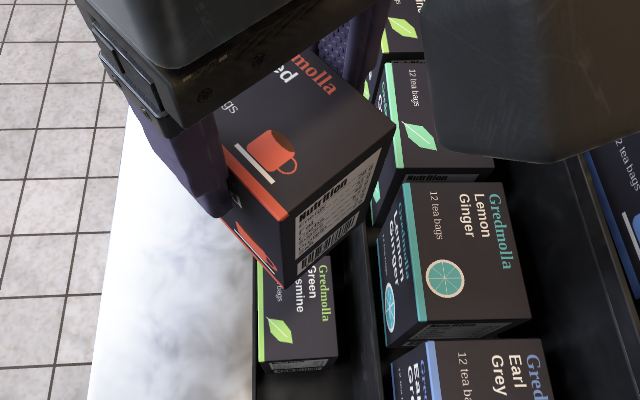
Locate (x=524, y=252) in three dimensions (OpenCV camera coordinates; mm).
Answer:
(140, 36, 322)

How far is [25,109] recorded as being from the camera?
5.553ft

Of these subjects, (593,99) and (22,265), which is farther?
(22,265)

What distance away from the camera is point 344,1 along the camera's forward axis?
0.445 feet

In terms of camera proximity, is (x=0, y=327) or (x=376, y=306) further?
(x=0, y=327)

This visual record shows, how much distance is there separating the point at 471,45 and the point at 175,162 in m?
0.123

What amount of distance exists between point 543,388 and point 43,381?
144.6 cm

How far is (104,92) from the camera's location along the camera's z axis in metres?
1.741

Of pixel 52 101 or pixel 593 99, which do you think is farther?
pixel 52 101

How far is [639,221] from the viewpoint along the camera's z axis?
0.233 m

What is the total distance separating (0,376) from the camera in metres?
1.317

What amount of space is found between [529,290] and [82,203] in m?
1.540

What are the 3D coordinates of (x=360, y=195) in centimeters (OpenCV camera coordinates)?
(2.0, -0.2, 23.5)

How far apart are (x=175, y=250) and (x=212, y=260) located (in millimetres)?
45

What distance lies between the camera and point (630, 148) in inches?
9.29

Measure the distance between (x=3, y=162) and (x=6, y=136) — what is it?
10.5 centimetres

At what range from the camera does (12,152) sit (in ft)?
5.303

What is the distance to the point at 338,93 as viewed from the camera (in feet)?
0.655

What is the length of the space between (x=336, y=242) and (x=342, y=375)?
0.845 ft

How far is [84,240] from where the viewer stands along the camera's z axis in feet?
4.910

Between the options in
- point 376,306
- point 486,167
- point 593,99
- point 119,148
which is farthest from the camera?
point 119,148

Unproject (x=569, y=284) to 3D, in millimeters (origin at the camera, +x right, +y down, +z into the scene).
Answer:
(143, 49, 272)

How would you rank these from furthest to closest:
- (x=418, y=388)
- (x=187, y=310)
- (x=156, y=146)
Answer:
(x=187, y=310) > (x=418, y=388) > (x=156, y=146)
